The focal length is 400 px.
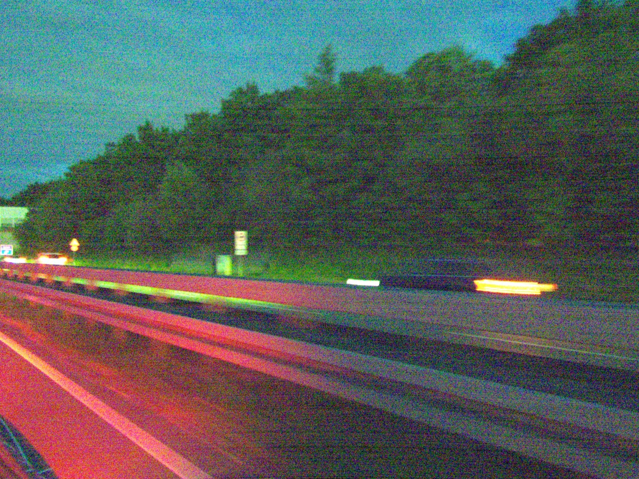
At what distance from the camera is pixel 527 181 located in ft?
58.6

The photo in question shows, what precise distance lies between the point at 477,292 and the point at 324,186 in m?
18.1

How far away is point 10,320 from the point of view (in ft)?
27.0

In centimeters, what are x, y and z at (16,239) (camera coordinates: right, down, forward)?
(-4695, 0, 6278)

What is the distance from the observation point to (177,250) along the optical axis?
131ft

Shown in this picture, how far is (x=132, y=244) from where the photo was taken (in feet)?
131

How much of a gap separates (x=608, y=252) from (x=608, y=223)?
3.82 feet

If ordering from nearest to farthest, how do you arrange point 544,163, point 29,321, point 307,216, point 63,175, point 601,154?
1. point 29,321
2. point 601,154
3. point 544,163
4. point 307,216
5. point 63,175

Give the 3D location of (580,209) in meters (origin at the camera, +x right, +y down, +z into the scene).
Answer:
(11.47, -1.27, 17.27)

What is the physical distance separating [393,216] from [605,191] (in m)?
10.0

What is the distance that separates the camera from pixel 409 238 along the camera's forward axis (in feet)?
77.1

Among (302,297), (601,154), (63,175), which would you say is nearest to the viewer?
(302,297)

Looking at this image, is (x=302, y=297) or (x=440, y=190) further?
(x=440, y=190)

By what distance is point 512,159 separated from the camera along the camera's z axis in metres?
20.0

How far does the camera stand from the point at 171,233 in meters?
38.3

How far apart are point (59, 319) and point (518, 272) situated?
9852 mm

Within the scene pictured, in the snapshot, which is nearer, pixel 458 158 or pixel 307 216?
pixel 458 158

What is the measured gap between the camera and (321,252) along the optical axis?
25.8 m

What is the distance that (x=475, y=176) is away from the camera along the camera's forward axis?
19.7 meters

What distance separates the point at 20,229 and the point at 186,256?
4421cm

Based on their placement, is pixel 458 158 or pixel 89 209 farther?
pixel 89 209

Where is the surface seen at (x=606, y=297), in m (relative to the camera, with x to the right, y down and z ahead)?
(1.55, 0.30, 2.12)

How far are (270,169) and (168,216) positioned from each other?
10866 mm
